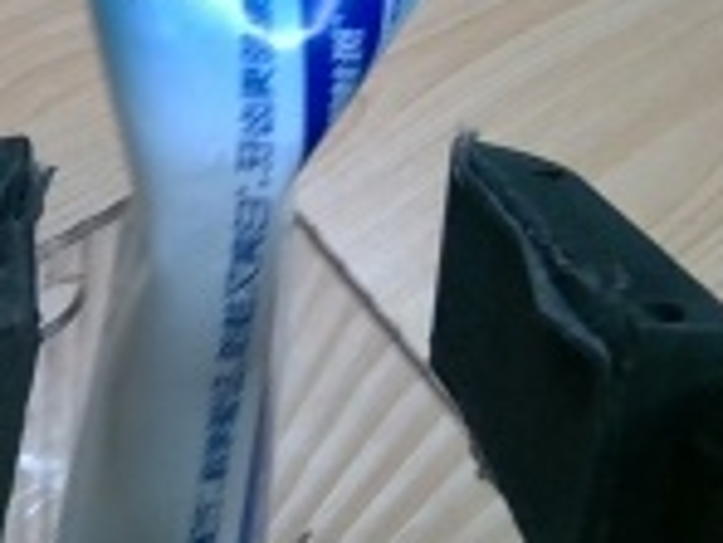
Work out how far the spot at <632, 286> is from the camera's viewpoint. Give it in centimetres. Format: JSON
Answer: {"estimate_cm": 8.5}
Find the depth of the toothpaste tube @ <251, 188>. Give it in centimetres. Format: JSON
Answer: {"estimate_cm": 8.9}
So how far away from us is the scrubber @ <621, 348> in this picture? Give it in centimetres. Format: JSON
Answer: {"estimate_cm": null}
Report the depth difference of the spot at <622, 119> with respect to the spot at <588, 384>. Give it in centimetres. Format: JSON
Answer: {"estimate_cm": 26.7}
